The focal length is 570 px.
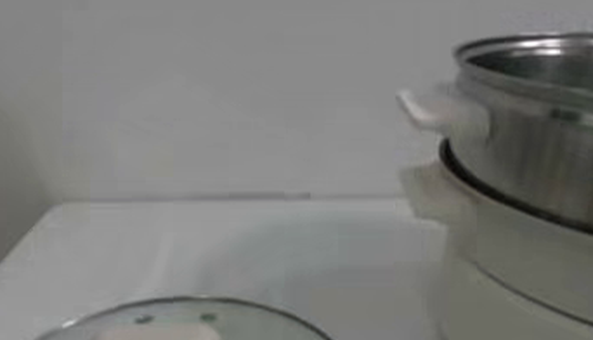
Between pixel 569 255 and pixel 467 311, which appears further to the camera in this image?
pixel 467 311

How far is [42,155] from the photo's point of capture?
0.703m

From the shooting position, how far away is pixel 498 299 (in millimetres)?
365

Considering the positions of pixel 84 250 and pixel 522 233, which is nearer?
pixel 522 233

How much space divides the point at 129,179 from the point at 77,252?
142 mm

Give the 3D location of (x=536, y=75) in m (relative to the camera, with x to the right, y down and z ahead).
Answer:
(0.201, -0.078, 0.487)

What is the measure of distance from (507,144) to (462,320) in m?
0.143

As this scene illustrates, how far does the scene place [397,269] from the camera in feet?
1.839

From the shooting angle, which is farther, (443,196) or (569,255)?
(443,196)

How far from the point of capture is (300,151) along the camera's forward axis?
71.0 centimetres

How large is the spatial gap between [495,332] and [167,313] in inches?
10.54

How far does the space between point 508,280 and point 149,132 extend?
477 mm

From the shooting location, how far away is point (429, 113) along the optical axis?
0.361 m

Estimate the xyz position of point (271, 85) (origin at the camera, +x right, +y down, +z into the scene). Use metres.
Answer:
(-0.030, -0.097, 0.683)

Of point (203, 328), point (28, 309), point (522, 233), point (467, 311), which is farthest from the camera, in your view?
point (28, 309)

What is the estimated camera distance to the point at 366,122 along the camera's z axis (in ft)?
2.294

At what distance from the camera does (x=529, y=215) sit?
0.323 m

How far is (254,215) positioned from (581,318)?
0.421m

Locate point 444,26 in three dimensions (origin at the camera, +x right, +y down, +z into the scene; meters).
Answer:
(0.168, -0.161, 0.666)

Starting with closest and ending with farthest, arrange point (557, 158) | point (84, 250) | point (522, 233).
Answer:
point (557, 158), point (522, 233), point (84, 250)

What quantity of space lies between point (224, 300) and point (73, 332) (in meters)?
0.129

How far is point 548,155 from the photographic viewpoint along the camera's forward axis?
1.023 ft

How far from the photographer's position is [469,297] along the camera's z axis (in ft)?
1.299
